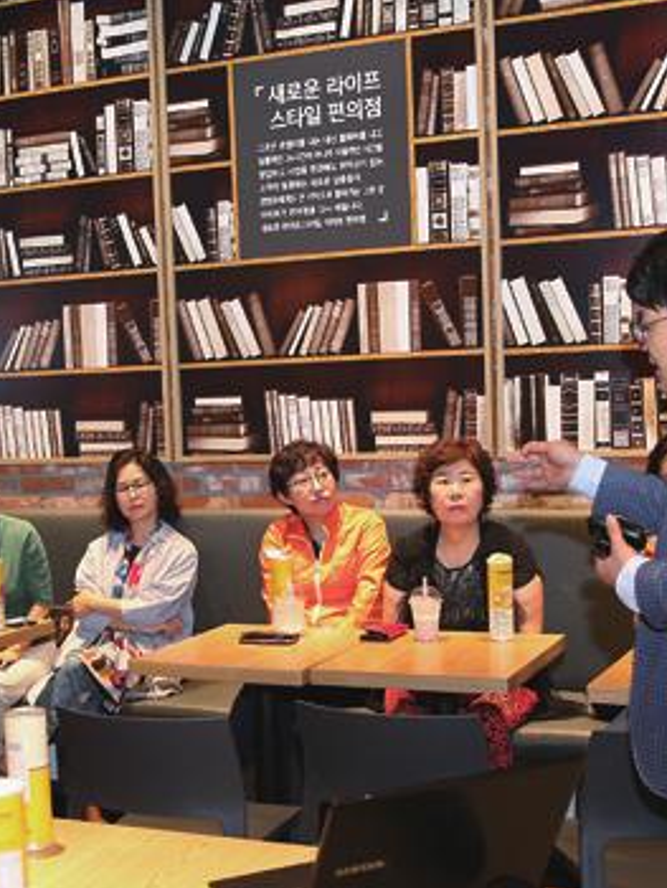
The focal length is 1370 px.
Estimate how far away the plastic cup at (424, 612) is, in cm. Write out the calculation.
Endpoints: (423, 585), (431, 640)
Physical size: about 15.7 cm
Size in the image = sqrt((431 - 423)^2 + (640 - 585)^2) = 56 px
Depth = focal length * physical size / size in the image = 1370 * 15.7 / 56 = 384.1 cm
